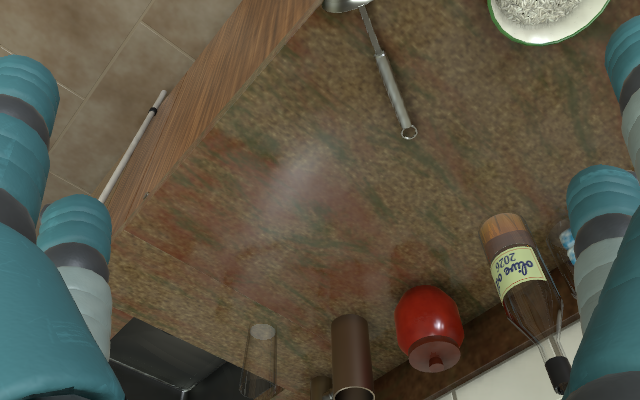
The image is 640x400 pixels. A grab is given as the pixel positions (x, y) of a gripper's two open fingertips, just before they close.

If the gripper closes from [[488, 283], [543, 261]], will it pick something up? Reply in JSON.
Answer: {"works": true}

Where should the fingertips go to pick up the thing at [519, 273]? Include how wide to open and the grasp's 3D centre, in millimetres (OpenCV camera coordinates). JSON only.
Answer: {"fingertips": [[489, 281], [543, 262]], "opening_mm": 79, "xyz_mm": [277, 102, 770]}

